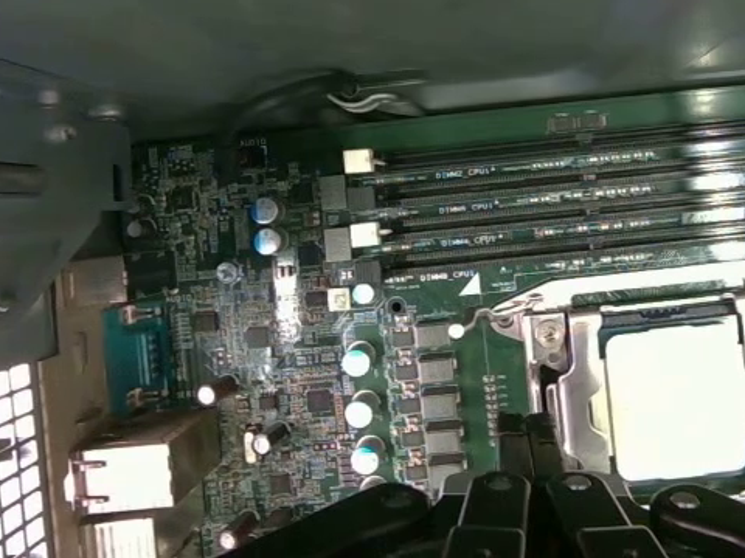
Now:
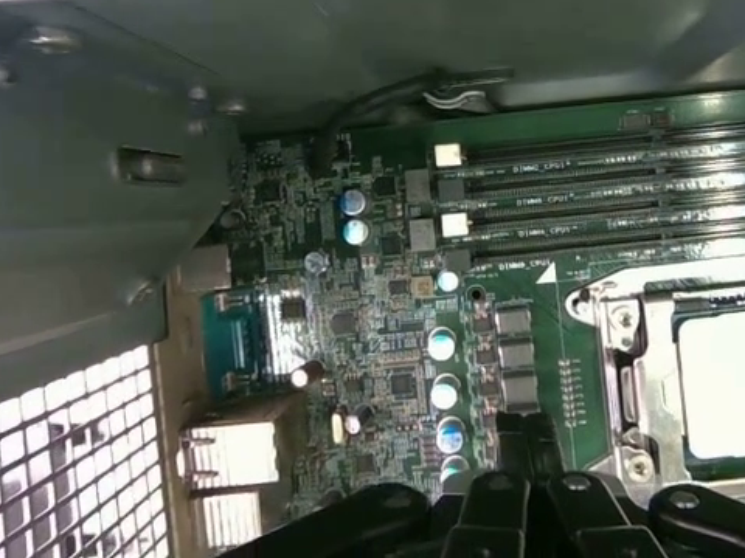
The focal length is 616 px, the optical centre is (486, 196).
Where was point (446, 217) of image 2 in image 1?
[355, 227]
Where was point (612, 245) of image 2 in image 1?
[539, 256]
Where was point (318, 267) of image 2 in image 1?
[232, 278]
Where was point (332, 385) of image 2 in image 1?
[246, 401]
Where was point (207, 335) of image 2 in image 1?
[109, 350]
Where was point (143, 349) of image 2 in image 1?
[23, 368]
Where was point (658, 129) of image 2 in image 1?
[587, 133]
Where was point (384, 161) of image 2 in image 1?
[301, 167]
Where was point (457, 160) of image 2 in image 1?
[368, 166]
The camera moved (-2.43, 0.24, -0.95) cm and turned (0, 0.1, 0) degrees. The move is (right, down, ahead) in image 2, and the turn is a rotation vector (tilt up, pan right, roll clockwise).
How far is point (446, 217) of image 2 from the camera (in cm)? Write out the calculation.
Same point in image 1: (355, 227)
Lens distortion: small
With the camera's turn undone = (355, 227) rotated by (0, -0.1, 0) degrees = (354, 227)
Parallax in x = 354 - 446 = -92 px
Pixels from centre = 354 - 486 = -132 px
Depth = (focal length * move right - pixels from centre * move ahead) / parallax = (616 * (-2.43) - (-132) * (-0.95)) / (-92) = (-1496.88 - 125.4) / (-92) = -1622.28 / (-92) = 17.6 cm
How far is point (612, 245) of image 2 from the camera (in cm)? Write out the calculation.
Same point in image 1: (539, 256)
Lens distortion: small
With the camera's turn undone = (539, 256) rotated by (0, -0.1, 0) degrees = (538, 256)
Parallax in x = 538 - 612 = -74 px
Pixels from centre = 538 - 486 = 52 px
Depth = (focal length * move right - pixels from centre * move ahead) / parallax = (616 * (-2.43) - 52 * (-0.95)) / (-74) = (-1496.88 - (-49.4)) / (-74) = -1447.48 / (-74) = 19.6 cm
